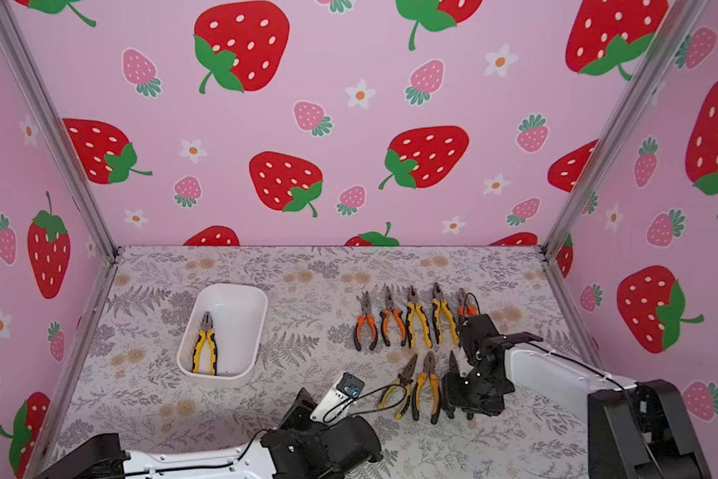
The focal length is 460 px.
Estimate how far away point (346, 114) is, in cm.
98.4
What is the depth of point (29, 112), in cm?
92.5
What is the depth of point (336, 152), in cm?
105.8
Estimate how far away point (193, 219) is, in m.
1.188
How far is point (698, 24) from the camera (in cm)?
80.7
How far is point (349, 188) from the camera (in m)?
1.137
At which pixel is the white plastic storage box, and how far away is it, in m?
(238, 312), 1.091 m
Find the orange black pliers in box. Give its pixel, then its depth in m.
(384, 316), 1.088 m
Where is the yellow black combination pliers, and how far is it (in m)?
(207, 333), 1.045 m
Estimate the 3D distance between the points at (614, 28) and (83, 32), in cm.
97.3
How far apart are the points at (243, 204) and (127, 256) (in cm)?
34.4
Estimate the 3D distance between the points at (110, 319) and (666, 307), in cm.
115.9
